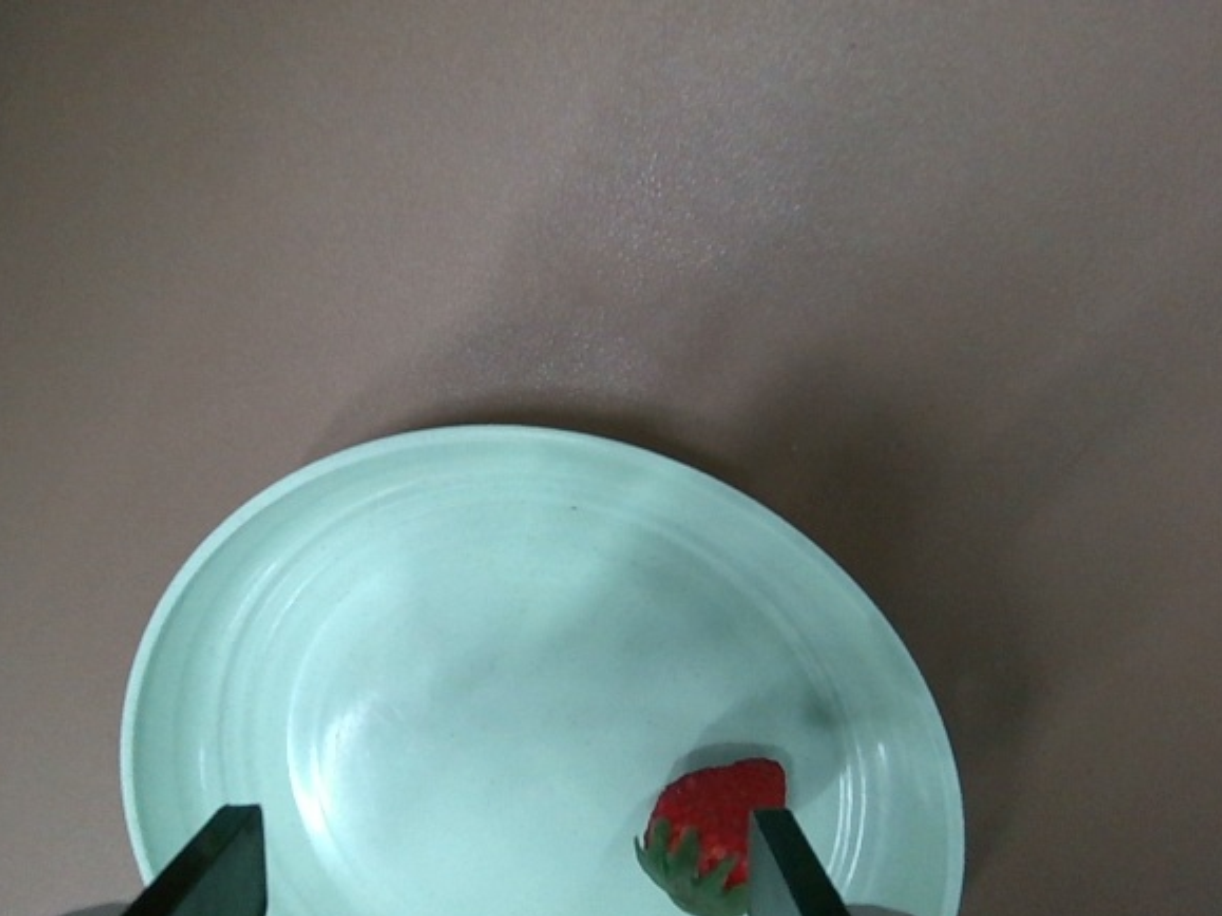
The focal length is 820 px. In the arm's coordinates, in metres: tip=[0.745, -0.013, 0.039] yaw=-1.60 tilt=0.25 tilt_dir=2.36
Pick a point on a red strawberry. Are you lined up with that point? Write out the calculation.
Red strawberry: pixel (693, 853)
Where the gripper would land: (546, 725)
Offset right in the image ≈ 0.037 m
Offset up in the image ≈ -0.021 m
Image right, in the arm's axes = (cos(yaw), sin(yaw)) = (cos(-1.60), sin(-1.60)) = (-0.029, -1.000)
Image up, in the arm's axes = (-sin(yaw), cos(yaw)) = (1.000, -0.029)
Move = offset right × image right + offset up × image up = 0.037 × (-0.029, -1.000) + (-0.021) × (1.000, -0.029) = (-0.022, -0.036) m
New position = tip + move = (0.745, -0.013) + (-0.022, -0.036) = (0.723, -0.049) m
Length of the move = √((-0.022)² + (-0.036)²) = 0.042 m
Lined up (within 0.02 m)? 0.042 ≥ 0.02, so no
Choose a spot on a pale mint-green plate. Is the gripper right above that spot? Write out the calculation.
Pale mint-green plate: pixel (459, 642)
Where the gripper would land: (546, 725)
Offset right in the image ≈ -0.021 m
Offset up in the image ≈ 0.020 m
Image right, in the arm's axes = (cos(yaw), sin(yaw)) = (cos(-1.60), sin(-1.60)) = (-0.029, -1.000)
Image up, in the arm's axes = (-sin(yaw), cos(yaw)) = (1.000, -0.029)
Move = offset right × image right + offset up × image up = -0.021 × (-0.029, -1.000) + 0.020 × (1.000, -0.029) = (0.021, 0.020) m
New position = tip + move = (0.745, -0.013) + (0.021, 0.020) = (0.766, 0.007) m
Length of the move = √(0.021² + 0.020²) = 0.029 m
Lined up (within 0.02 m)? 0.029 ≥ 0.02, so no
